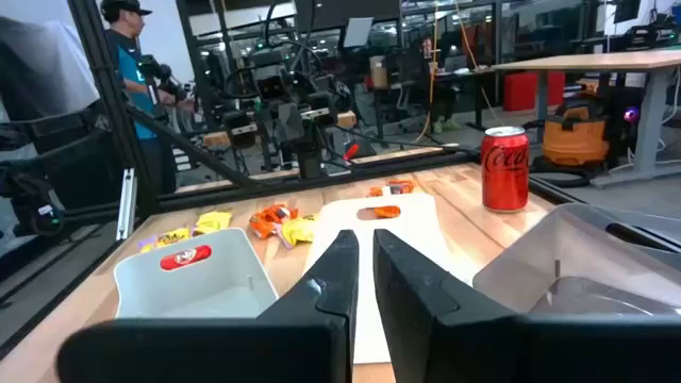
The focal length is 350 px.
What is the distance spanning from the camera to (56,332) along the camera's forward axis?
0.40 meters

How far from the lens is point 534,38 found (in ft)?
15.53

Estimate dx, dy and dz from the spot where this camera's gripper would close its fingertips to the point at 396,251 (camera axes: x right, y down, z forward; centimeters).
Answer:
(0.4, -0.3, -1.9)

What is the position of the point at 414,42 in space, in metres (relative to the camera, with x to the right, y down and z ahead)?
(0.869, -1.705, 4.002)

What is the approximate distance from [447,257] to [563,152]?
9.684 ft

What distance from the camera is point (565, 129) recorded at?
271.9 centimetres

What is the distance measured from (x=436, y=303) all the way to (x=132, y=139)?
77.1 centimetres

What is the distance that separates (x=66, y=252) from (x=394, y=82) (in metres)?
3.77

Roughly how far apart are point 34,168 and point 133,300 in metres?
0.59

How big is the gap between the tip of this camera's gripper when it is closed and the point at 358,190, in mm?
605

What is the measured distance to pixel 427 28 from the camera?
170.04 inches

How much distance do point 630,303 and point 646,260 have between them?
4.4cm

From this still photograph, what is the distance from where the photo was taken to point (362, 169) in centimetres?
78.1

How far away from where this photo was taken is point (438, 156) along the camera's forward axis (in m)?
0.81

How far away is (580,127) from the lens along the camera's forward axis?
2.66 meters

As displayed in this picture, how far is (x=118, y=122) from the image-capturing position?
0.68 metres

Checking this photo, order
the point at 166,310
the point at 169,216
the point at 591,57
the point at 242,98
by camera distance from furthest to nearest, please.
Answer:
the point at 591,57, the point at 169,216, the point at 242,98, the point at 166,310

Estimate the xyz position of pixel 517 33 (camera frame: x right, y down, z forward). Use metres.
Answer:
(2.440, -2.134, 4.710)

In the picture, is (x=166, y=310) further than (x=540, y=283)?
Yes

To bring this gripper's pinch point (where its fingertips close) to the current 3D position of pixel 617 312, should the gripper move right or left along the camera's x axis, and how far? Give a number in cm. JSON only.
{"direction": "right", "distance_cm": 24.3}

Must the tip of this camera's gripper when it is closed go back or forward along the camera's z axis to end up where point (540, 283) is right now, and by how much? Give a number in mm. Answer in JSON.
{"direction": "forward", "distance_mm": 237}

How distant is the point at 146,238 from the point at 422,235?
49.6cm

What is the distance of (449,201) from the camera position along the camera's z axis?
1.965 feet

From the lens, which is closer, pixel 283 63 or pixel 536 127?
pixel 283 63

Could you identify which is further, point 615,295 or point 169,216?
point 169,216

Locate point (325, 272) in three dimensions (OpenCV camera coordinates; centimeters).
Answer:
(-0.3, 1.8, 7.5)

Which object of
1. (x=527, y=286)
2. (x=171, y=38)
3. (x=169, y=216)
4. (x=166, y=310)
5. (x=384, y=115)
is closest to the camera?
(x=527, y=286)
